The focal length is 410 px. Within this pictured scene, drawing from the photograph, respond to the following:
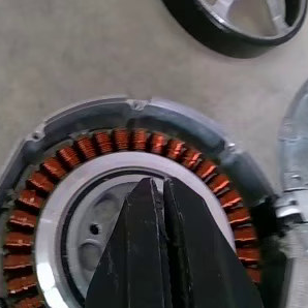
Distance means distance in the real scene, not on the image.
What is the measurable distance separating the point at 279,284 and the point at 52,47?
0.391ft

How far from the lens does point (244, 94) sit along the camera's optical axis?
18.2cm

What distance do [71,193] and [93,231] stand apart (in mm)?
13

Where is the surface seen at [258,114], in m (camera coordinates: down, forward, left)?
(-0.018, 0.181, -0.045)

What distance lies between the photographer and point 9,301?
4.23 inches

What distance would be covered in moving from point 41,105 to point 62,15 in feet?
0.15

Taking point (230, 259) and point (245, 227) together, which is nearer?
point (230, 259)

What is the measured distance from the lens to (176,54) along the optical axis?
180 millimetres

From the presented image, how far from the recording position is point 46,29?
16.4cm

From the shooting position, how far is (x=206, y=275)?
70 millimetres

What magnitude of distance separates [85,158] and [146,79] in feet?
0.19

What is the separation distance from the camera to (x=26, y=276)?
0.360ft

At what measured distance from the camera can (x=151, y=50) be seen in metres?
0.18

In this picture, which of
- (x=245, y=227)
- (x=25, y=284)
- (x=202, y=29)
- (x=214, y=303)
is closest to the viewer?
(x=214, y=303)

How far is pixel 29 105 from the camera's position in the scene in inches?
5.87

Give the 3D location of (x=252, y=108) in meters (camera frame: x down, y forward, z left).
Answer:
(-0.020, 0.181, -0.043)

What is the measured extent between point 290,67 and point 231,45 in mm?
41

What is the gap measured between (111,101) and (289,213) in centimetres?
6.4

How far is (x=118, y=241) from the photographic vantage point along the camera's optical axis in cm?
7.7

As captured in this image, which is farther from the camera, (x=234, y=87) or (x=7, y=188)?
(x=234, y=87)

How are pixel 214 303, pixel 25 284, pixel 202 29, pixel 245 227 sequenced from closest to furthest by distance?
pixel 214 303
pixel 25 284
pixel 245 227
pixel 202 29

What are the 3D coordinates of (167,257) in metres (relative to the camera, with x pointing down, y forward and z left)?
(0.020, 0.079, -0.003)

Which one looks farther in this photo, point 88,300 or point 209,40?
point 209,40
